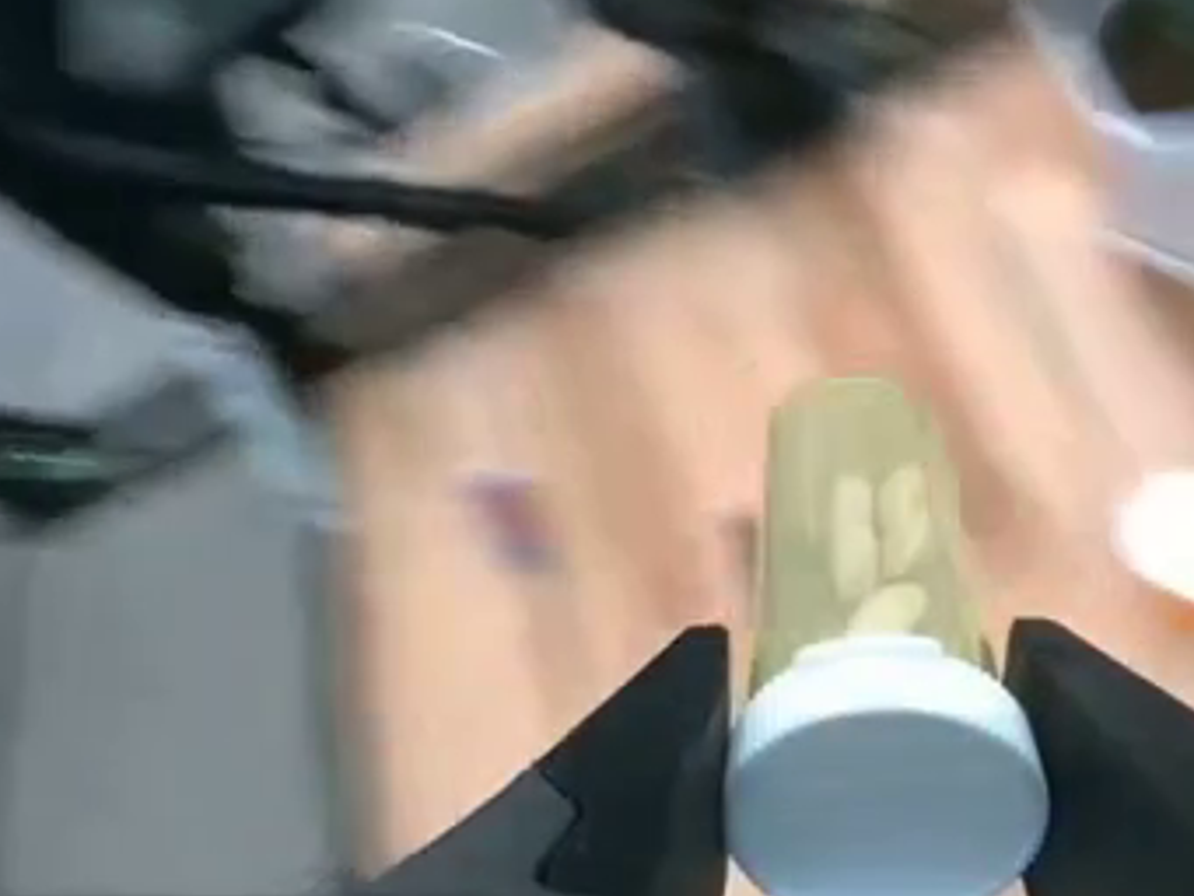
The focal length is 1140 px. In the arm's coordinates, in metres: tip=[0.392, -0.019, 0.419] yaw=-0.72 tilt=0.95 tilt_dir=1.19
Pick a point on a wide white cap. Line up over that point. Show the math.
Wide white cap: at (887, 778)
Where the gripper would land: (855, 677)
Offset right in the picture ≈ 0.008 m
Offset up in the picture ≈ -0.015 m
Picture right, in the arm's axes = (cos(yaw), sin(yaw)) = (cos(-0.72), sin(-0.72)) = (0.752, -0.659)
Picture up, in the arm's axes = (-sin(yaw), cos(yaw)) = (0.659, 0.752)
Move = offset right · picture right + offset up · picture up = 0.008 · (0.752, -0.659) + (-0.015) · (0.659, 0.752) = (-0.004, -0.017) m
Target = tip + move = (0.392, -0.019) + (-0.004, -0.017) = (0.388, -0.036) m
Distance to move = √((-0.004)² + (-0.017)²) = 0.017 m
Lined up to begin with (within 0.02 m)? 0.017 < 0.02, so yes
